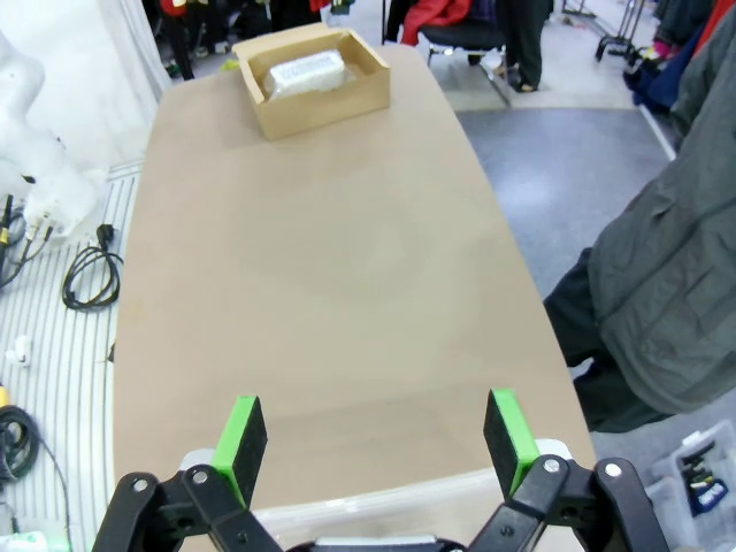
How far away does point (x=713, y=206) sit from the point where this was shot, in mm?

about 382 millimeters

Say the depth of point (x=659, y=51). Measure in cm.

about 230.8 centimeters

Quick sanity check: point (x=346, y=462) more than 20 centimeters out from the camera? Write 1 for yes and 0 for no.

1

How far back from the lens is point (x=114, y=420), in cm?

about 46.5 centimeters

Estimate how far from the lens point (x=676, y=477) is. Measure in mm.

about 1011 millimeters

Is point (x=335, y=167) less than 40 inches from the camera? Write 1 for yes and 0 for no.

1

